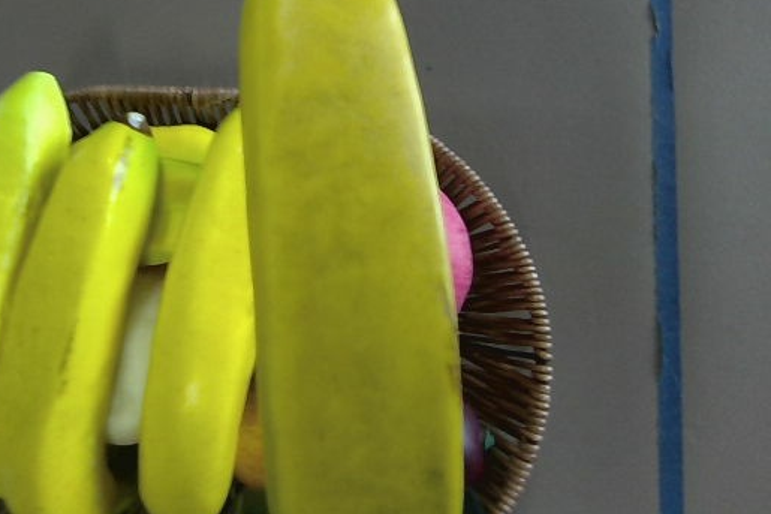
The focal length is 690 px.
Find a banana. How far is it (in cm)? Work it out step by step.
Location: (357, 373)
Edge pixels: (249, 220), (438, 209)
Apparent size = sqrt((438 - 249)^2 + (220 - 209)^2) = 189 px
True size: about 3.0 cm
Depth = focal length * true size / apparent size = 690 * 3.0 / 189 = 11.0 cm
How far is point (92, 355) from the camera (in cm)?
25.5
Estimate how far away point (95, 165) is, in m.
0.268
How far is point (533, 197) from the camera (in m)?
0.337
